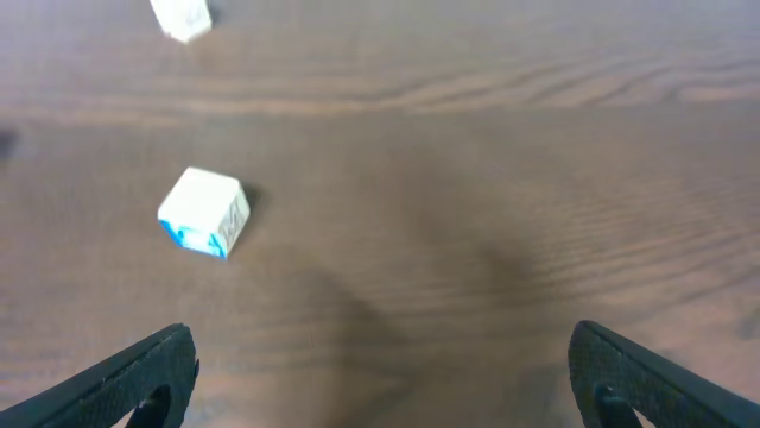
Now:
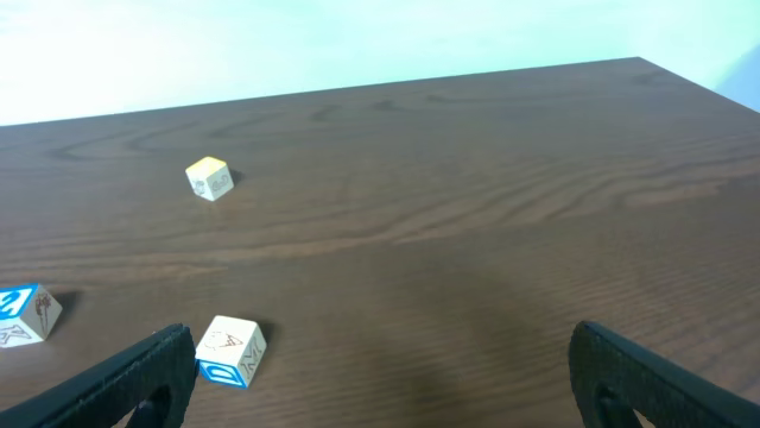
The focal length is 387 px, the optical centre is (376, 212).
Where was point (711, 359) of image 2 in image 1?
[749, 272]
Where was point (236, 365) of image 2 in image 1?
[215, 228]
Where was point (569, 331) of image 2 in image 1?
[599, 228]
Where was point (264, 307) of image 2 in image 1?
[249, 167]
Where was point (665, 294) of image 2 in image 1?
[709, 200]
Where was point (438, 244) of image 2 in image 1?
[459, 118]
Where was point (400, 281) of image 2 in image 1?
[411, 155]
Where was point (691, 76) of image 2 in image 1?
out of view
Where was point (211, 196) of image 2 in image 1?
[183, 35]
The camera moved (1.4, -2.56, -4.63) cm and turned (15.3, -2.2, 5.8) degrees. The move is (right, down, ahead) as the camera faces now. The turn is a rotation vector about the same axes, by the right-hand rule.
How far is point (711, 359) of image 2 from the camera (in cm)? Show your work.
Match in image 1: (749, 272)
Lens distortion: small
Without the rotation = (749, 272) rotated by (-15.3, 2.2, -5.8) degrees = (817, 345)
Parallax in x = 817 - 711 = 106 px
Pixels from centre = 817 - 376 = 441 px
Depth = (focal length × move right - pixels from centre × move ahead) / parallax = (387 × 1.4 - 441 × (-4.63)) / 106 = (541.8 - (-2041.83)) / 106 = 2583.63 / 106 = 24.4 cm
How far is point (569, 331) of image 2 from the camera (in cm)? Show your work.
Match in image 1: (599, 228)
Lens distortion: small
Without the rotation = (599, 228) rotated by (-15.3, 2.2, -5.8) degrees = (635, 311)
Parallax in x = 635 - 569 = 66 px
Pixels from centre = 635 - 376 = 259 px
Depth = (focal length × move right - pixels from centre × move ahead) / parallax = (387 × 1.4 - 259 × (-4.63)) / 66 = (541.8 - (-1199.17)) / 66 = 1740.97 / 66 = 26.4 cm
